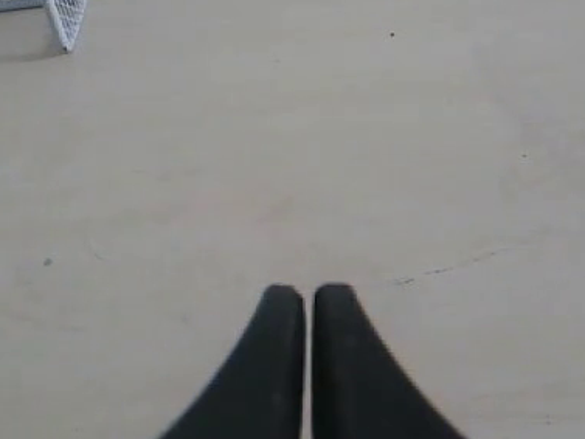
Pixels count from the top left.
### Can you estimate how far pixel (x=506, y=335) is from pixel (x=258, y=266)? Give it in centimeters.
11.8 cm.

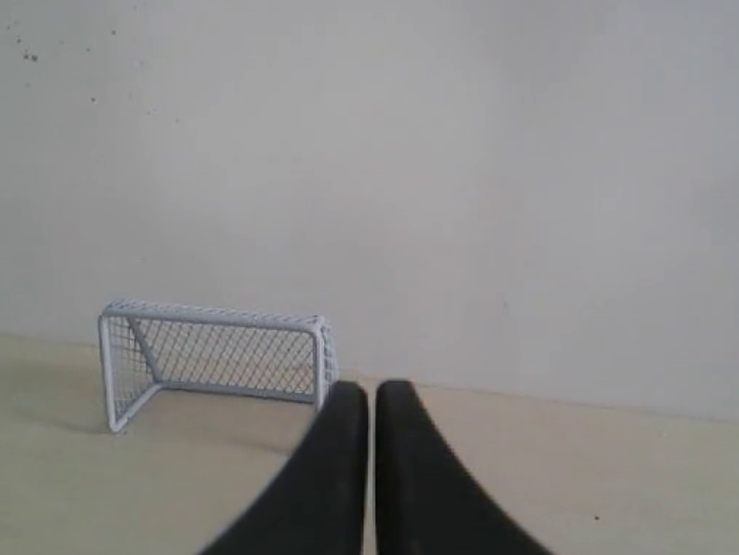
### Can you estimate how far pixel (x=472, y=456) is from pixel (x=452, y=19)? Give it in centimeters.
39.2 cm.

